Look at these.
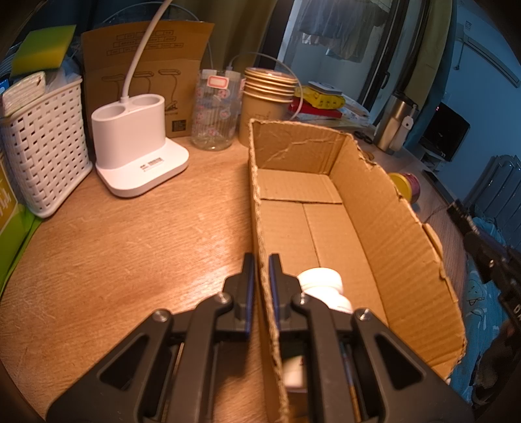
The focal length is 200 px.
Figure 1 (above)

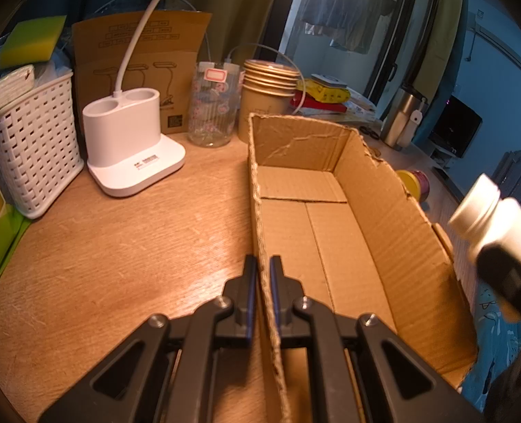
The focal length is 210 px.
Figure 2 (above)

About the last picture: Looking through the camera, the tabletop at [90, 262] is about twelve centimetres away.
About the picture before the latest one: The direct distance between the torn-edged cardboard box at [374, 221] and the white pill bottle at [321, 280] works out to ten centimetres.
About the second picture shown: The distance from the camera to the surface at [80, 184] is sixteen centimetres.
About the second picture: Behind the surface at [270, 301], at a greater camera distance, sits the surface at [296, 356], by three centimetres.
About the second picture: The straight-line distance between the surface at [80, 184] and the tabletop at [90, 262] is ten centimetres.
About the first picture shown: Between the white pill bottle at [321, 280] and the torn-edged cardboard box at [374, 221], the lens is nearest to the white pill bottle.
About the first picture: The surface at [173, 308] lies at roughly twelve centimetres from the camera.
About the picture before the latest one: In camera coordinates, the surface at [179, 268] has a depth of fourteen centimetres.
